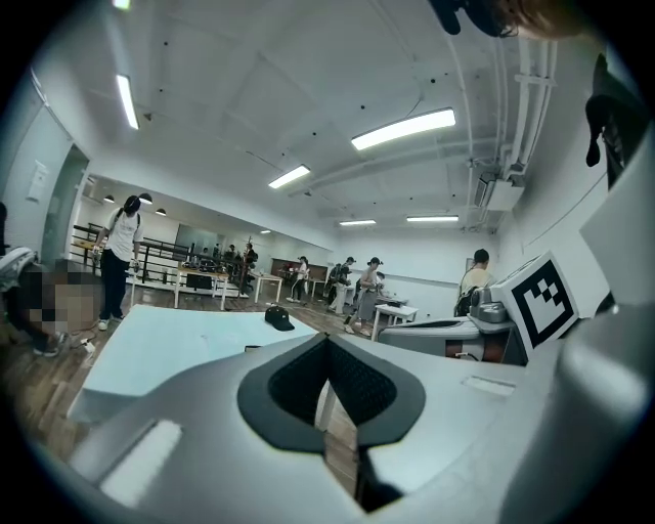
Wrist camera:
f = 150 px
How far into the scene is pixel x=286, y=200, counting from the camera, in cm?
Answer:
470.4 centimeters, roughly.
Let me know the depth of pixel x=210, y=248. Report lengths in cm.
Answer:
About 578.7 centimeters.
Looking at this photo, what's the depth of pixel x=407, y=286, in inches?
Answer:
The depth is 179.6 inches.
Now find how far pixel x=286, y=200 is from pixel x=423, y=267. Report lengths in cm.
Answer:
Close to 482.8 centimeters.
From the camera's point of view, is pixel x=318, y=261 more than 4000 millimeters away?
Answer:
yes
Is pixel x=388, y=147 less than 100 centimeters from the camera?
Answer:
no
